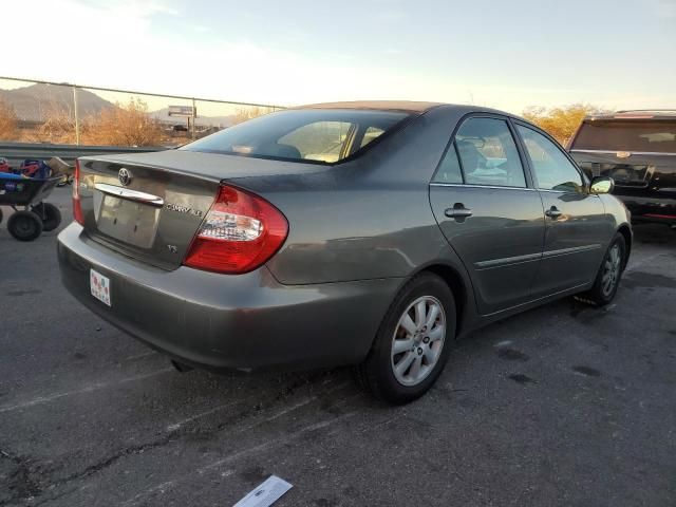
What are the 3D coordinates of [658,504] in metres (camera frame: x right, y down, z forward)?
(1.28, 1.00, 2.23)

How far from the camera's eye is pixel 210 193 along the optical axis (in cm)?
221

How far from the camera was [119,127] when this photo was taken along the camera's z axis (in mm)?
14234

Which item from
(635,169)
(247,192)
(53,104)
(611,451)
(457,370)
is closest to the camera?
(247,192)

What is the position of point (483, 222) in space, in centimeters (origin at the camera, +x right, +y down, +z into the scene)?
(81, -17, 311)

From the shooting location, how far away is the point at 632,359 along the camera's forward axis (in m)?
3.76

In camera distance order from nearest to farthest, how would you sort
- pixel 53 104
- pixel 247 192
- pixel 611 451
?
1. pixel 247 192
2. pixel 611 451
3. pixel 53 104

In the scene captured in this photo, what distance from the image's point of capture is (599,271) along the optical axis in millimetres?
4648

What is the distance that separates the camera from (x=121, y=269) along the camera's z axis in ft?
8.05

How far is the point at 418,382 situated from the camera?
2.92m

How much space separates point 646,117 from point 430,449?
681cm

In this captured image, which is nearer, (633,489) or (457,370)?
(633,489)

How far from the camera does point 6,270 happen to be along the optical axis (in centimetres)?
491

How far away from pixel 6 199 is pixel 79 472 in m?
4.65

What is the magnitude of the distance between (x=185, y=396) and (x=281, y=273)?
3.55 ft

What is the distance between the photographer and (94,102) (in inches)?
509

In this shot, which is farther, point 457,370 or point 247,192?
point 457,370

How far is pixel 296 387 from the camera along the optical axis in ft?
9.89

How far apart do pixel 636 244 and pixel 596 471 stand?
22.5ft

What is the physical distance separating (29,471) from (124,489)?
405mm

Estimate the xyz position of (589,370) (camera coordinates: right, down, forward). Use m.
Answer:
(1.60, 0.74, 3.54)

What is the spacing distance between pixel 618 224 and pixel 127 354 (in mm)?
4014
